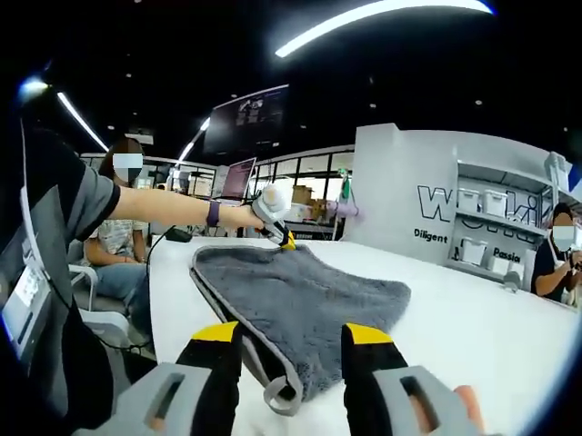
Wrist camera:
**Guess how far point 426,343 is from the lens. A rough figure will do. Reply in plain English.**
From the look of it, point 426,343 is 19 cm from the camera.

**Am I right that point 390,138 is closer to the camera than point 334,381, or not? True or false?**
false

**Does point 281,326 or point 404,252 sit farther from the camera? Reply in plain English.**
Between point 404,252 and point 281,326, the one that lies farther from the camera is point 404,252.

